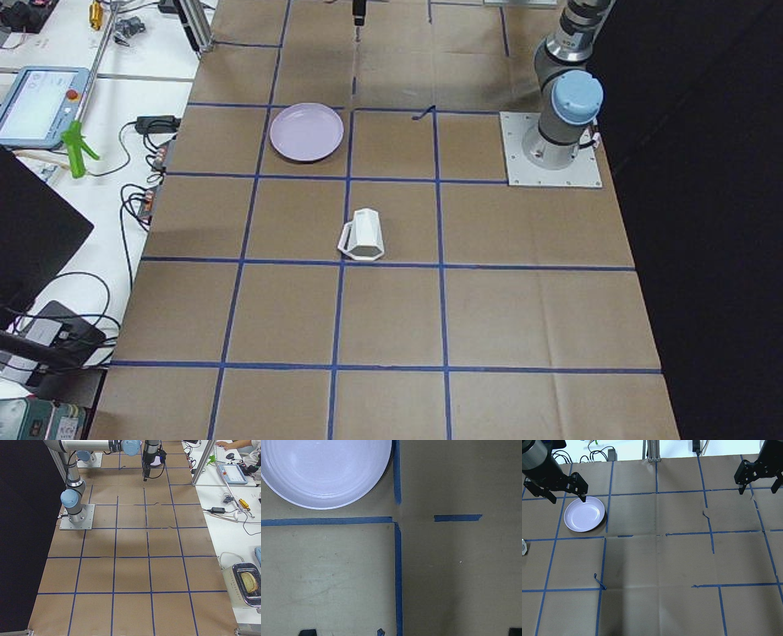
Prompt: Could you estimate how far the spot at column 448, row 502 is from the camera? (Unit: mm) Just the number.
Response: 476

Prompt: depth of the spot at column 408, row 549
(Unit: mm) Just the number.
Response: 486

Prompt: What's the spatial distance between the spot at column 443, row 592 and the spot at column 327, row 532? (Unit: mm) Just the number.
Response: 204

